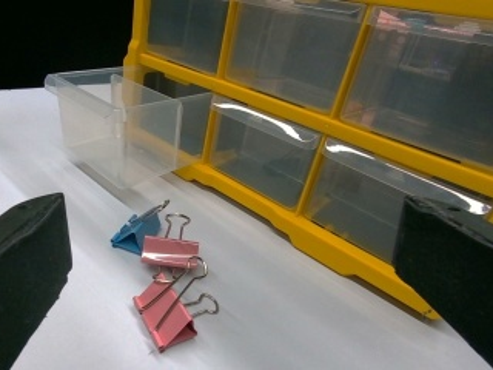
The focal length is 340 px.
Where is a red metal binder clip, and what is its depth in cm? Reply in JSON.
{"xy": [168, 252], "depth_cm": 25.0}
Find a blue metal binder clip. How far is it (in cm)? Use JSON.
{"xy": [142, 225], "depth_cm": 27.2}
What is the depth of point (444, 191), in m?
0.224
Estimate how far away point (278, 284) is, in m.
0.266
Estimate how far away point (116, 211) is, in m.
0.316
